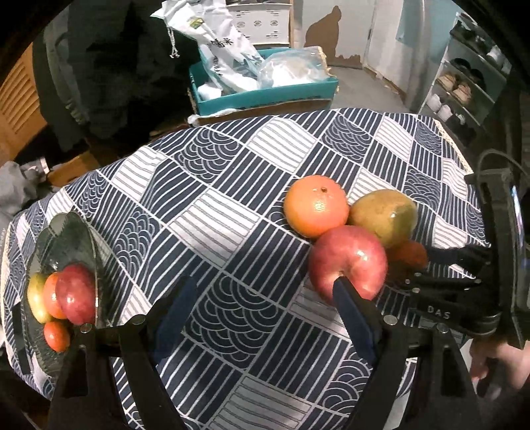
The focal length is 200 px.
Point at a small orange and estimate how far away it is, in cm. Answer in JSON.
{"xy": [315, 205], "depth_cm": 18.0}
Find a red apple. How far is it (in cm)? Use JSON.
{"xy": [348, 251], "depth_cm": 14.1}
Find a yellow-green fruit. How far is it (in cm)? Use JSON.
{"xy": [385, 212], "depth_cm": 16.8}
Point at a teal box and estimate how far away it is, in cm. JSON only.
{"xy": [317, 90], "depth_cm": 40.7}
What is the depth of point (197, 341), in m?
0.155
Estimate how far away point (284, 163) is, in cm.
25.9
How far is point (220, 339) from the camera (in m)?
0.160
